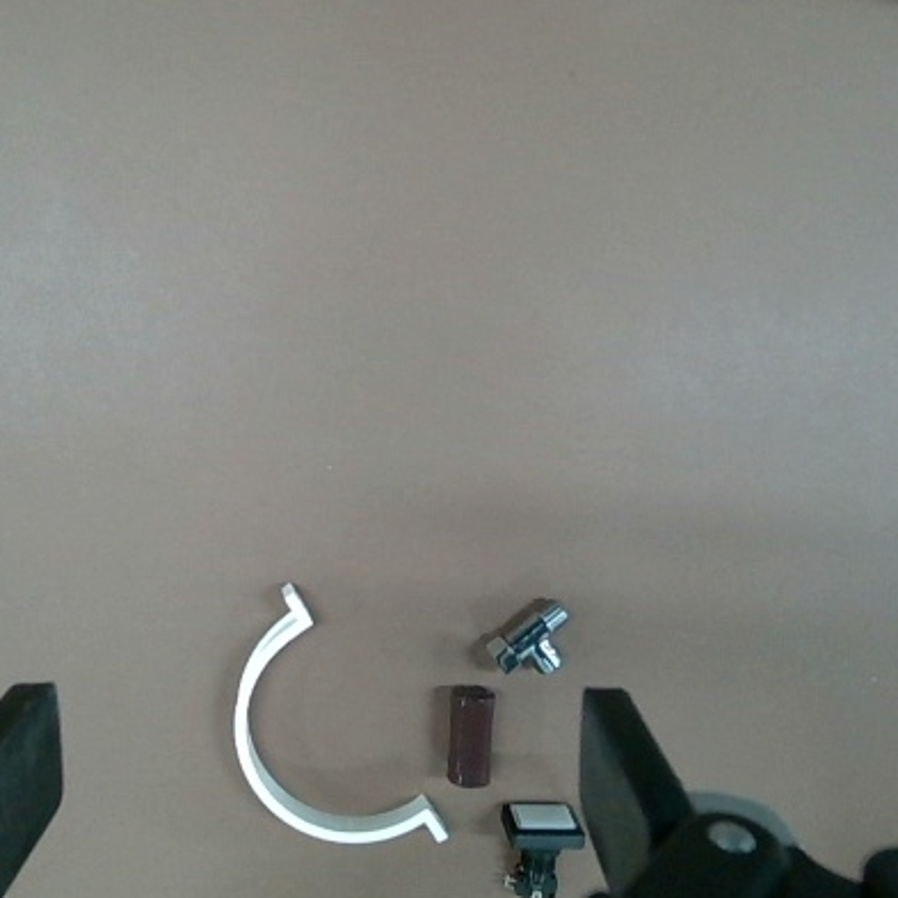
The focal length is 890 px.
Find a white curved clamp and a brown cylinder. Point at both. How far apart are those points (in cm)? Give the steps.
White curved clamp: at (334, 828), depth ≈ 58.6 cm
Brown cylinder: at (471, 702), depth ≈ 58.8 cm
Offset in the image plane ≈ 12.3 cm
Depth offset = 58.8 - 58.6 = 0.2 cm
Distance = √(offset in the image plane² + depth offset²) = √(12.3² + 0.2²) = 12.3 cm
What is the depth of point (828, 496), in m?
0.64
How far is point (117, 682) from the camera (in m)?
0.59
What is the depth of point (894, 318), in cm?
64.1
